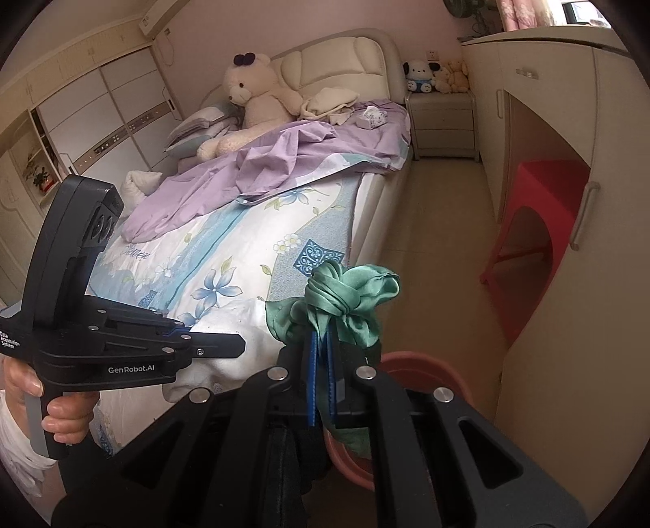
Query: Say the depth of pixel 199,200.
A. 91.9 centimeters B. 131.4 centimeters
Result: A. 91.9 centimeters
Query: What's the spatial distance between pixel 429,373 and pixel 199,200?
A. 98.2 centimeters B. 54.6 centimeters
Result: A. 98.2 centimeters
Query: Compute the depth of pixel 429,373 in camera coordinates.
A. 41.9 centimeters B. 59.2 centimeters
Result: A. 41.9 centimeters
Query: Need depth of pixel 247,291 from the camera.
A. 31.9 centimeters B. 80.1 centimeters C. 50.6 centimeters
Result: C. 50.6 centimeters
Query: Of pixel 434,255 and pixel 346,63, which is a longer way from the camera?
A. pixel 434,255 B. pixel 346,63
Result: B. pixel 346,63
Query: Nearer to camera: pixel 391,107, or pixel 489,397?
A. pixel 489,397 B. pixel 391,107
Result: A. pixel 489,397
